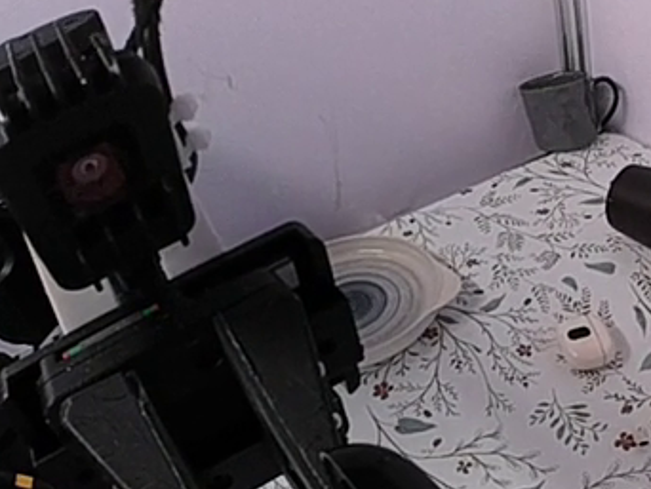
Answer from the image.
- which is nearer, the spot at (345,52) or the spot at (452,286)
1) the spot at (345,52)
2) the spot at (452,286)
- 2
- How much further away from here is the spot at (351,276) than the spot at (617,444)?
1) 238 mm
2) 123 mm
3) 460 mm
4) 64 mm
- 1
- Find the depth of the spot at (488,488).
1) 432 mm
2) 939 mm
- 1
- The spot at (505,328) — depth?
1) 560 mm
2) 925 mm
- 1
- the depth at the spot at (488,404)?
1) 232 mm
2) 495 mm
3) 1054 mm
- 2
- what's the real distance the spot at (345,52) to the spot at (617,444)
1) 120 mm
2) 246 mm
3) 59 mm
4) 502 mm
- 4
